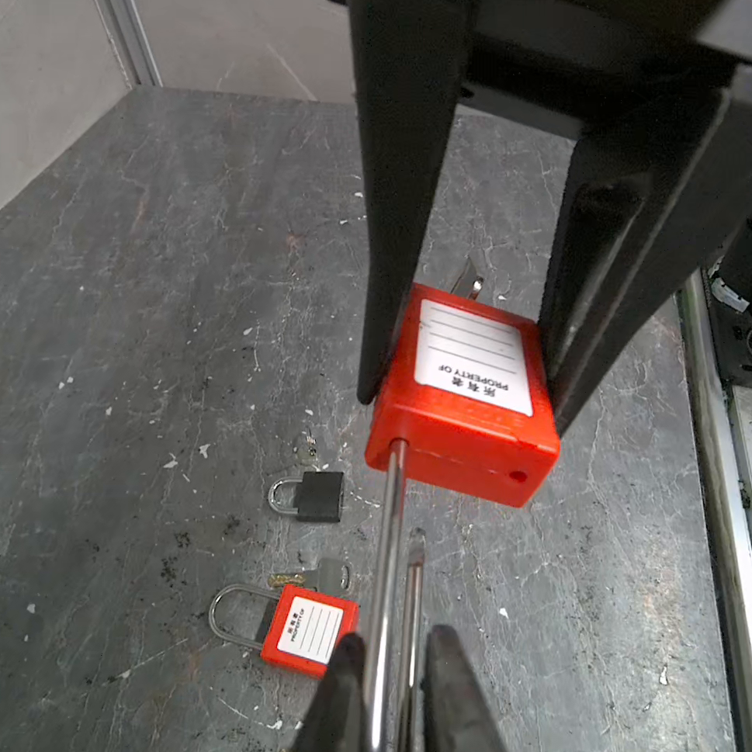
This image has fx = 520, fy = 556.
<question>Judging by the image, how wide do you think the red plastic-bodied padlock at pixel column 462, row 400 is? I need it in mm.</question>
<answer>approx. 37 mm</answer>
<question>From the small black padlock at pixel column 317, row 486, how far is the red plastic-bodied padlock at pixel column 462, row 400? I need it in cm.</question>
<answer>approx. 26.4 cm</answer>
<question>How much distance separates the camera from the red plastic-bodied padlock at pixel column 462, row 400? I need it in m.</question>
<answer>approx. 0.110 m</answer>
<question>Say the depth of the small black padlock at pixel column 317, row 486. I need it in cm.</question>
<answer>approx. 35.6 cm</answer>
